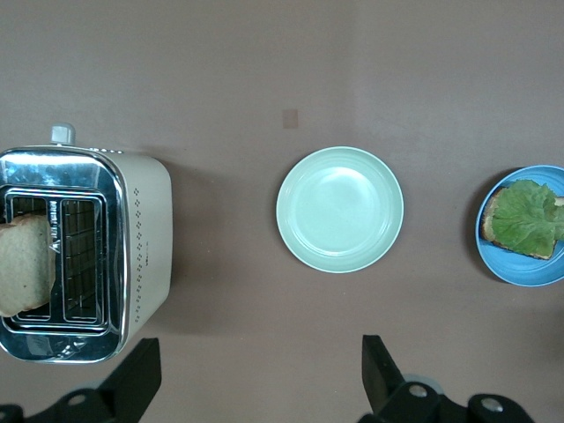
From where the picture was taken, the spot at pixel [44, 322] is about 15.2 inches away.
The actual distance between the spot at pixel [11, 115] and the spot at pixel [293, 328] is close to 22.2 inches.
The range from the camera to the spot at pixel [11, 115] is 20.8 inches.
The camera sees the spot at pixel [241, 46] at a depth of 20.6 inches.
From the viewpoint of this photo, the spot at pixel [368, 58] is 20.8 inches away.
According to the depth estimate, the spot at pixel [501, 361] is 23.5 inches from the camera.
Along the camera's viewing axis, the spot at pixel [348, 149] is 20.5 inches out.
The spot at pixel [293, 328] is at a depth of 22.9 inches.
